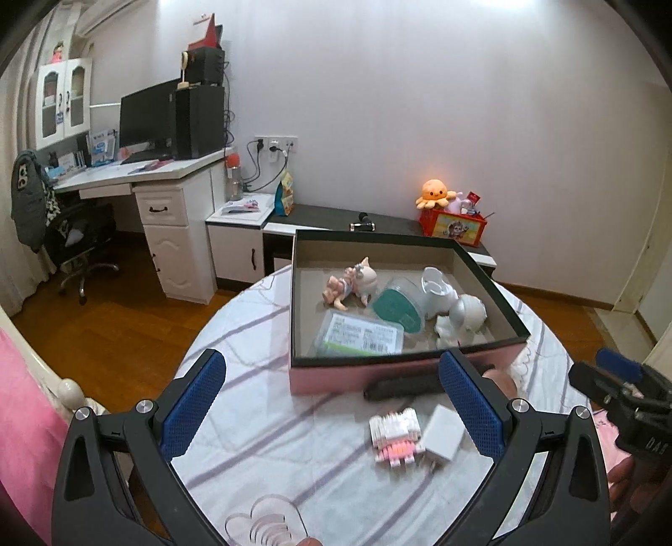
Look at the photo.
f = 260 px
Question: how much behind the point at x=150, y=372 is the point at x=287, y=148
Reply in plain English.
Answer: That's about 371 mm.

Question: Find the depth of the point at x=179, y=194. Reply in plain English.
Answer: It's 905 mm away.

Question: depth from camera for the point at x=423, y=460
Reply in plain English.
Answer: 178 mm.

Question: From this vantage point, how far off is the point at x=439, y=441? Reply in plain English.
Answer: The depth is 181 mm.

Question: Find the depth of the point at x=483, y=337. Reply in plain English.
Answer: It's roughly 304 mm from the lens.

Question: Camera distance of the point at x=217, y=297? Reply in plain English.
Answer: Maybe 1341 mm.

